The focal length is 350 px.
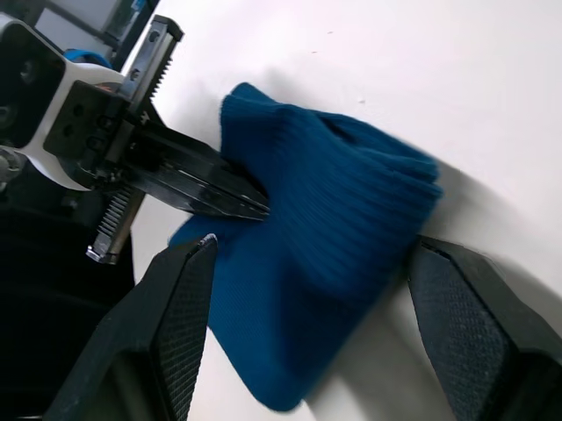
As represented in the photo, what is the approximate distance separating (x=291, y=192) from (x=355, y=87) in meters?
0.057

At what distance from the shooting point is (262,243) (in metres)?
0.131

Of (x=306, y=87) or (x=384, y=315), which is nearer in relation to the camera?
(x=384, y=315)

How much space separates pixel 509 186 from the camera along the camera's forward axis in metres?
0.089

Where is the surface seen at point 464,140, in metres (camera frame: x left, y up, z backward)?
(-0.054, 0.020, -0.100)

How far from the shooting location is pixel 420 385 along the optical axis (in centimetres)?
8.7

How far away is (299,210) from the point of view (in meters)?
0.115

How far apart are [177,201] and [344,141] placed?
0.084 m

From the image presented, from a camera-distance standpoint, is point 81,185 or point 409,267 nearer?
point 409,267

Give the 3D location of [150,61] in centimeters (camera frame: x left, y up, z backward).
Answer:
(5.9, 6.7, -15.6)

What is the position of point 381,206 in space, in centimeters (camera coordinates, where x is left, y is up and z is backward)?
(-2.7, 0.1, -9.1)

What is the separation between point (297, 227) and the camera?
114 mm

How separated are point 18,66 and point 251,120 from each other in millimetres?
91

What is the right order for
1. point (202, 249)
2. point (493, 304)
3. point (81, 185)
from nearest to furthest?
point (493, 304) → point (202, 249) → point (81, 185)

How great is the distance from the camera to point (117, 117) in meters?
0.154

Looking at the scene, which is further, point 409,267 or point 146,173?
point 146,173

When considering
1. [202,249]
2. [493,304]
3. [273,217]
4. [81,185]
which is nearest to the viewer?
[493,304]

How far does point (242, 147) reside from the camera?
0.150 m

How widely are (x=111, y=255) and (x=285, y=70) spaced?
136mm

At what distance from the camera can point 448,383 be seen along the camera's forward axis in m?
0.075

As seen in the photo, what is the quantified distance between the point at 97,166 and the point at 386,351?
0.142 meters

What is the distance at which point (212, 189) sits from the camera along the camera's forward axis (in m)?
0.147
